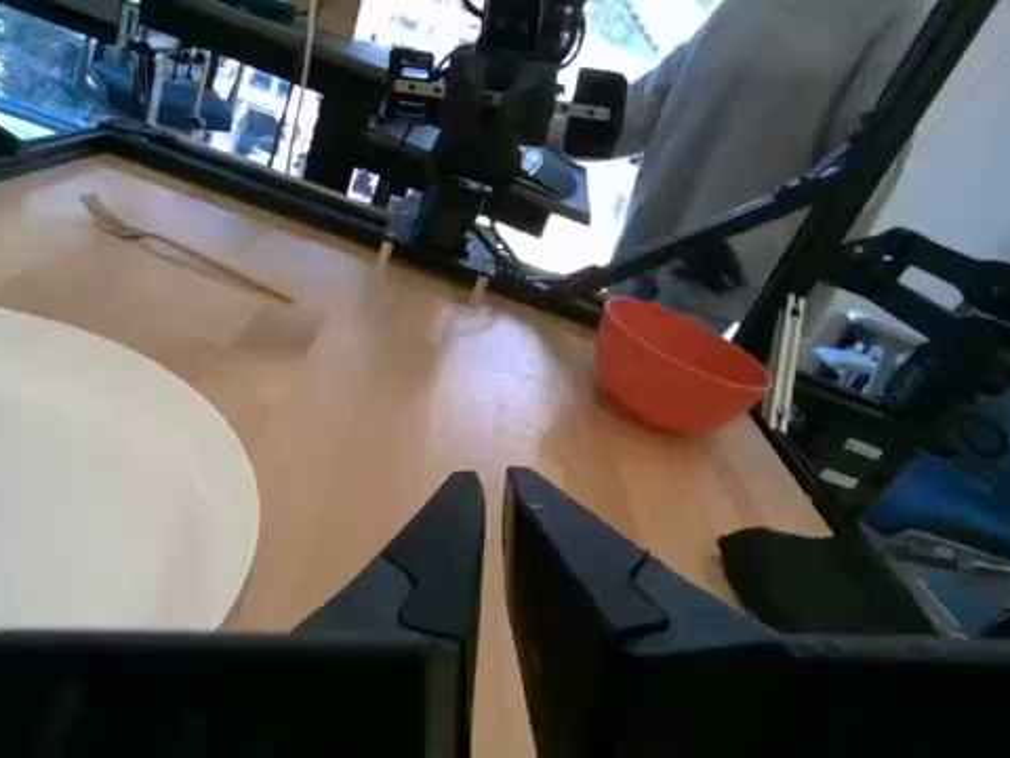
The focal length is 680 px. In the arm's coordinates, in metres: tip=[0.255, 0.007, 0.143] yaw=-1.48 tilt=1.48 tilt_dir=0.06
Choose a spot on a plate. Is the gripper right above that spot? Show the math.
Plate: pixel (7, 483)
Going straight down, the gripper lands: below the picture
Offset right in the picture ≈ -0.146 m
Offset up in the picture ≈ 0.148 m
Picture right, in the arm's axes = (cos(yaw), sin(yaw)) = (cos(-1.48), sin(-1.48)) = (0.091, -0.996)
Picture up, in the arm's axes = (-sin(yaw), cos(yaw)) = (0.996, 0.091)
Move = offset right × picture right + offset up × picture up = -0.146 × (0.091, -0.996) + 0.148 × (0.996, 0.091) = (0.134, 0.159) m
Goal = tip + move = (0.255, 0.007) + (0.134, 0.159) = (0.389, 0.166) m
Distance to move = √(0.134² + 0.159²) = 0.208 m
Lined up (within 0.02 m)? 0.208 ≥ 0.02, so no
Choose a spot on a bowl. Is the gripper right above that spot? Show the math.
Bowl: pixel (684, 380)
Going straight down, the gripper lands: below the picture
Offset right in the picture ≈ 0.220 m
Offset up in the picture ≈ 0.380 m
Picture right, in the arm's axes = (cos(yaw), sin(yaw)) = (cos(-1.48), sin(-1.48)) = (0.091, -0.996)
Picture up, in the arm's axes = (-sin(yaw), cos(yaw)) = (0.996, 0.091)
Move = offset right × picture right + offset up × picture up = 0.220 × (0.091, -0.996) + 0.380 × (0.996, 0.091) = (0.398, -0.185) m
Goal = tip + move = (0.255, 0.007) + (0.398, -0.185) = (0.653, -0.178) m
Distance to move = √(0.398² + (-0.185)²) = 0.439 m
Lined up (within 0.02 m)? 0.439 ≥ 0.02, so no
